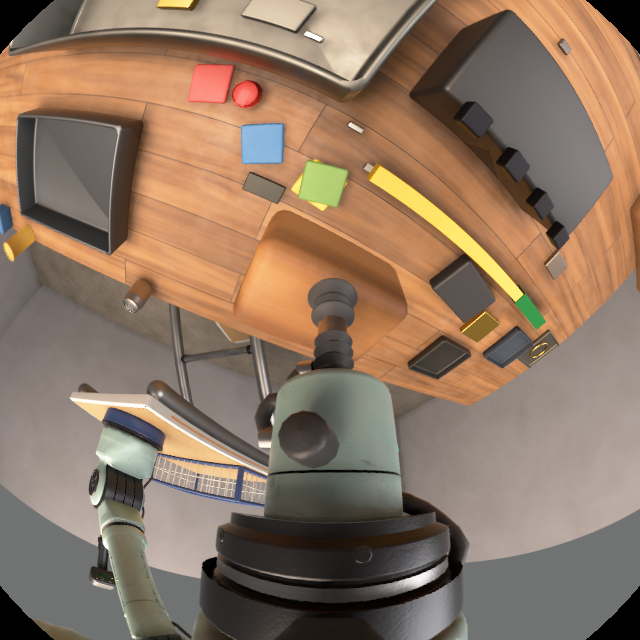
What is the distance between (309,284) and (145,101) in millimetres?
410

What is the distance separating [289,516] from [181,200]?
436 mm

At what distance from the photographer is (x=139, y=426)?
0.419 metres

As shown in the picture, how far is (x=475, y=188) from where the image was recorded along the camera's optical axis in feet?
1.000

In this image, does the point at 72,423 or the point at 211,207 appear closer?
the point at 211,207

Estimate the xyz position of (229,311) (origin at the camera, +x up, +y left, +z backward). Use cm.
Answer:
(1.8, 19.3, -51.1)

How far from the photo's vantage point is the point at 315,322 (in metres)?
0.116

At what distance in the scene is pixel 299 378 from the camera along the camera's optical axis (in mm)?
73

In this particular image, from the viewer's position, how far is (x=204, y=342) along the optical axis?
177.6cm

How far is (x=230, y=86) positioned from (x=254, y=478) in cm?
104.6

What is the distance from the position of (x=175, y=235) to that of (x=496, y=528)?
8.049 ft

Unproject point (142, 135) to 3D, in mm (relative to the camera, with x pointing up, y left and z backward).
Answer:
(287, 276, -244)

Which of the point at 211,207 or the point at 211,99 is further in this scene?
the point at 211,207

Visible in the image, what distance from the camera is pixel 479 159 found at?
0.270 meters

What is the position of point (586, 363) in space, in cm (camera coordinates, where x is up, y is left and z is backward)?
(-30.6, -187.7, -102.4)

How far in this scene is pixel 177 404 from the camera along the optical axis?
449 millimetres

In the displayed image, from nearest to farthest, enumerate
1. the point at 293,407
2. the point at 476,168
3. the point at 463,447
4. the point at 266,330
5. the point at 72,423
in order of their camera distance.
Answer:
the point at 293,407 → the point at 266,330 → the point at 476,168 → the point at 72,423 → the point at 463,447

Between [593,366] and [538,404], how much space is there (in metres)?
0.525

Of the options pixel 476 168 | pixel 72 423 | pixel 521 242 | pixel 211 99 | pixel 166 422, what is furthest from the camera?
pixel 72 423

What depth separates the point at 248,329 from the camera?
1.803 feet

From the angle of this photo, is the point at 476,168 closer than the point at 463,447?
Yes

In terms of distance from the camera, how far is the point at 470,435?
1.757 metres

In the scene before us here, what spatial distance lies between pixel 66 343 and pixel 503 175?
2551 millimetres
